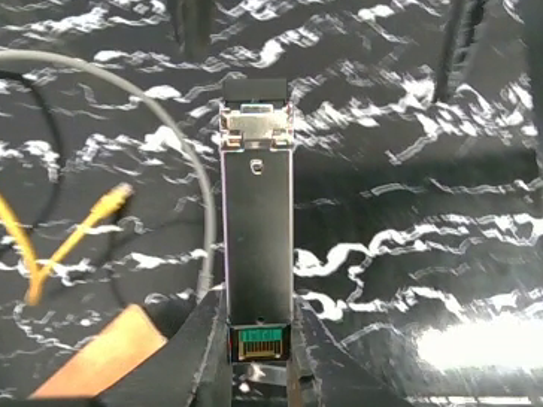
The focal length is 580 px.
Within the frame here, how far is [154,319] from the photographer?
0.537m

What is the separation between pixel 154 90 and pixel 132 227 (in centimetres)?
14.9

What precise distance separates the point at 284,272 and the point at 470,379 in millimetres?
386

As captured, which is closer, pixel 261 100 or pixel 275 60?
pixel 261 100

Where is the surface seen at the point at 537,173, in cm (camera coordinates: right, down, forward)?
(22.2, -2.5, 48.6)

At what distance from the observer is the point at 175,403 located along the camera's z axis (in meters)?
0.079

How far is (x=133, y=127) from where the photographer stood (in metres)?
0.610

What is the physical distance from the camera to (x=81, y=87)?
646 mm

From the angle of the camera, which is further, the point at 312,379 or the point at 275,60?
the point at 275,60

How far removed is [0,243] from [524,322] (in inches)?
20.24

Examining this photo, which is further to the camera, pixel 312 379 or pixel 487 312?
pixel 487 312

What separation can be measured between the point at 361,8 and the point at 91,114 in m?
0.301

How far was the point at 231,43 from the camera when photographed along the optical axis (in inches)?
23.95

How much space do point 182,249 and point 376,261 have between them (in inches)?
7.19

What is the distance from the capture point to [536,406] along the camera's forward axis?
0.432 metres

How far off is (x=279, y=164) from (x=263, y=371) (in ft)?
1.332

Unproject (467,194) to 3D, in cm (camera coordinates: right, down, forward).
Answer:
(16.7, -0.7, 49.6)

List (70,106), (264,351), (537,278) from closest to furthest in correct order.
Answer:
(264,351), (537,278), (70,106)

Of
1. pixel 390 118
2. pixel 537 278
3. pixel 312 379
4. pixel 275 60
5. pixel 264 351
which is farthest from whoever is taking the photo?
pixel 275 60

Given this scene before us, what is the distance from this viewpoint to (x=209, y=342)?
107mm

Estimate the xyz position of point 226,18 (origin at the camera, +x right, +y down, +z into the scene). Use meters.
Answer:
(-0.048, -0.193, 0.620)

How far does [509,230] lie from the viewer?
0.478 meters

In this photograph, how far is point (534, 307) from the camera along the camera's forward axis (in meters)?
0.454
